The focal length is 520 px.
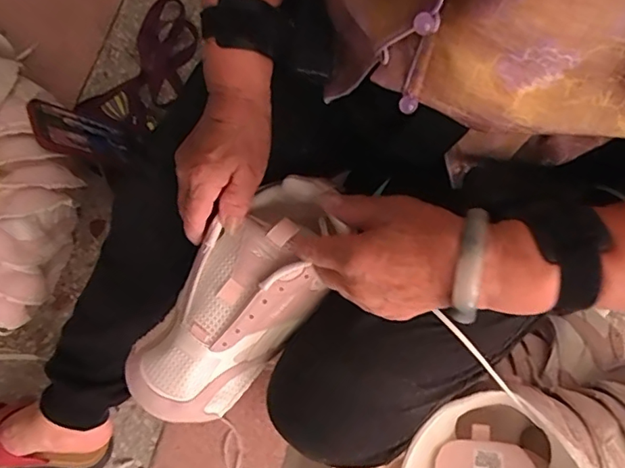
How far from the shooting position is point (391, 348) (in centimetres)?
36.7

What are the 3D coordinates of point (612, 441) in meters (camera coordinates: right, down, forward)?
(0.244, 0.169, 0.423)

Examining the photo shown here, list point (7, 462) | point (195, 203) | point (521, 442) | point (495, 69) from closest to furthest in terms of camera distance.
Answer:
1. point (495, 69)
2. point (195, 203)
3. point (521, 442)
4. point (7, 462)

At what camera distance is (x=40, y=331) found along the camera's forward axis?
77.9cm

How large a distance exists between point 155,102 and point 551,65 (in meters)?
0.743

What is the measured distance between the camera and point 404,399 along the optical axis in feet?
1.225

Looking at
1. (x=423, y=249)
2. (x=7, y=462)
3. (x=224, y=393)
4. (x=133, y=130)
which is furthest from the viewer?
(x=133, y=130)

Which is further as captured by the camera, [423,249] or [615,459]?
[615,459]

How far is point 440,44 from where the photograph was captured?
0.251 meters

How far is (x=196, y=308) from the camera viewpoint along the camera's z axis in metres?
0.426

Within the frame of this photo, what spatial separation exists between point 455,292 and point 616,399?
0.284m

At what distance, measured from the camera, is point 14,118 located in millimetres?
686

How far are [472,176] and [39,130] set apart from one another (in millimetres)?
580

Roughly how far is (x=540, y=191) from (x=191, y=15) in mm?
761

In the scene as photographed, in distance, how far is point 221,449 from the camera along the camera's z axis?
0.717 metres

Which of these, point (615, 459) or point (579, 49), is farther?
point (615, 459)

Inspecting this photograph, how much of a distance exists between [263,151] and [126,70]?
605 millimetres

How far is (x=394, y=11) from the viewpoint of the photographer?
0.271 meters

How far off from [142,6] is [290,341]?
29.21 inches

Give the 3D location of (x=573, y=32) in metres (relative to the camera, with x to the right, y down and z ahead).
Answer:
(0.107, -0.083, 0.214)

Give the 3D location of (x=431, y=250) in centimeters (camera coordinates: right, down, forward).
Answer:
(6.6, 0.9, 28.6)

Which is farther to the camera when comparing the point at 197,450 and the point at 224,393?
the point at 197,450

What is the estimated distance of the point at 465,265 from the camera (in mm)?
281
